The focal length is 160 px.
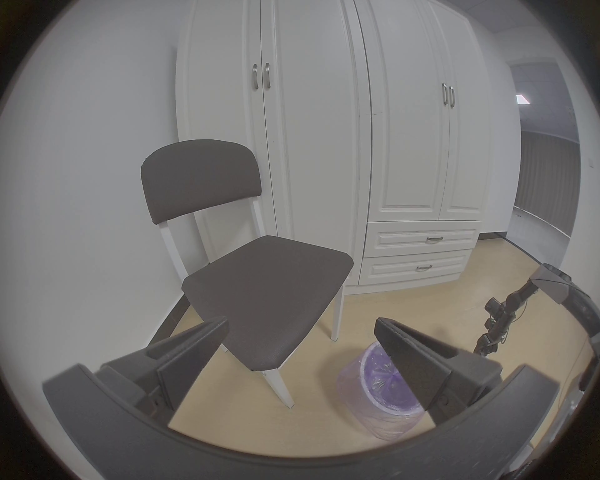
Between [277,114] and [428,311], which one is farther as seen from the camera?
[428,311]

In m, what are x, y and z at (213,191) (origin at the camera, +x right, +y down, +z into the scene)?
(-0.258, -0.148, 0.437)

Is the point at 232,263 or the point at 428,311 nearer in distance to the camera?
the point at 232,263

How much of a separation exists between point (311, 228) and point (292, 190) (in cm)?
18.1

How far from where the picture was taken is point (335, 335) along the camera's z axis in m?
0.615

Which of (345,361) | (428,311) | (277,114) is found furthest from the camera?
(428,311)

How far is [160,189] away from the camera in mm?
315

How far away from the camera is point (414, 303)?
29.81 inches

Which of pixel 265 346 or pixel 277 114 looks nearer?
pixel 265 346

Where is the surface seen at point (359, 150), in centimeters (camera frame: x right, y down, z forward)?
(22.7, -34.6, 55.2)

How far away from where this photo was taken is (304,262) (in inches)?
17.49

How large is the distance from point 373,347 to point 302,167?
0.651 meters

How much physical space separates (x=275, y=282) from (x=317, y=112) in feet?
1.953

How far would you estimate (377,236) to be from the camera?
70.7cm

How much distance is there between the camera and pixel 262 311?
296 millimetres

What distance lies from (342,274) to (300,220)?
1.170 feet

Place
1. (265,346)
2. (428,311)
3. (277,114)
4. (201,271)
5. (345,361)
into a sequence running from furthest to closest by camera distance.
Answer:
(428,311) > (345,361) > (277,114) > (201,271) > (265,346)

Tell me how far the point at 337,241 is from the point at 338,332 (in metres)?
0.398

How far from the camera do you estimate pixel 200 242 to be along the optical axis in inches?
40.82

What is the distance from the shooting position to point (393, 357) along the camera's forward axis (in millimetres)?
68

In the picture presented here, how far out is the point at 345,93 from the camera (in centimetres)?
45.6

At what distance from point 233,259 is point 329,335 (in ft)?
1.779

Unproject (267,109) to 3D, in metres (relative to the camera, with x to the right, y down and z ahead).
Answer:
(-0.121, -0.485, 0.492)
